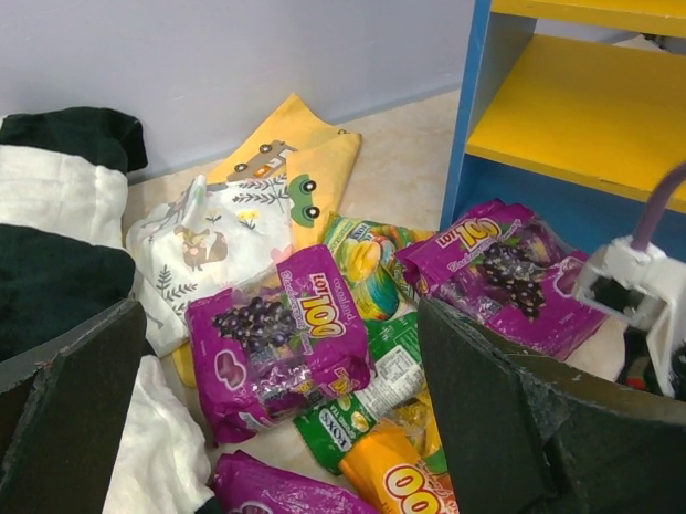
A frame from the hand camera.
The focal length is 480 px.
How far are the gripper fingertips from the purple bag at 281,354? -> Close to 27.1cm.
